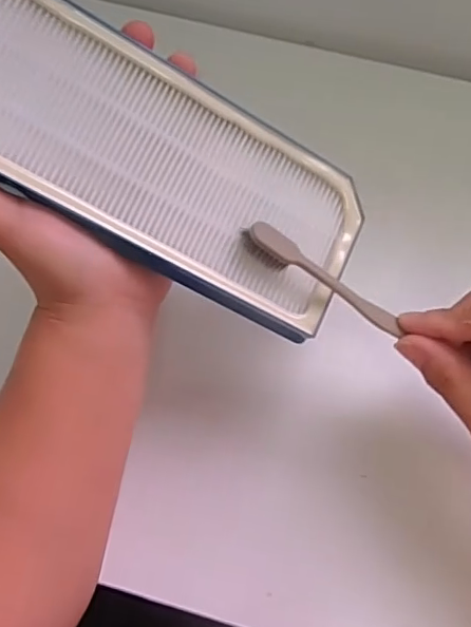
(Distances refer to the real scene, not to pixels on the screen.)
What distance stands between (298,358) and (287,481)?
0.07 m

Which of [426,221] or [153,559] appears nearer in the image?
[153,559]

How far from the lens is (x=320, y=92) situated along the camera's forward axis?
631 mm

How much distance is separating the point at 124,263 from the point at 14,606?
162 millimetres

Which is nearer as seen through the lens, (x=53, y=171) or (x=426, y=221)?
(x=53, y=171)

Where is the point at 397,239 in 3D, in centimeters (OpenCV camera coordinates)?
(18.1, -8.3, 65.8)

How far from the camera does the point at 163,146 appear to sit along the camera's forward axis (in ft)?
0.90

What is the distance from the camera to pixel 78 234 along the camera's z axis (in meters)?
0.26

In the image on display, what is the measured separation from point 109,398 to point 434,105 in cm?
49.5

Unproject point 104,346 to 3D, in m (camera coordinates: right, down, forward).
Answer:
(-0.061, 0.015, 0.273)

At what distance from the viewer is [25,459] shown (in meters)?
0.26

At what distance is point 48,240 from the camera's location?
9.88 inches

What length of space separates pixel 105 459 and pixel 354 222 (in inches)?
6.66

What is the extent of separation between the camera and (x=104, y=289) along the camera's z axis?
0.859ft

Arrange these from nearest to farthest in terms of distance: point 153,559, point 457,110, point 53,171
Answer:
point 53,171 < point 153,559 < point 457,110

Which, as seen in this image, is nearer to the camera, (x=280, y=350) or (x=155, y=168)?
(x=155, y=168)

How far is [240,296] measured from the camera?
0.907ft

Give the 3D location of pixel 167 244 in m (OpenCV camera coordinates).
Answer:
(-0.031, -0.032, 0.271)

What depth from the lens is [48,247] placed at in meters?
0.25

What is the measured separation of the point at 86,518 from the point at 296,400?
133mm

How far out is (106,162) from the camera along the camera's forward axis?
0.878 ft

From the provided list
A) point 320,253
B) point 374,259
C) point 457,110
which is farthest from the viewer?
point 374,259

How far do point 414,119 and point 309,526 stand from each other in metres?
0.46
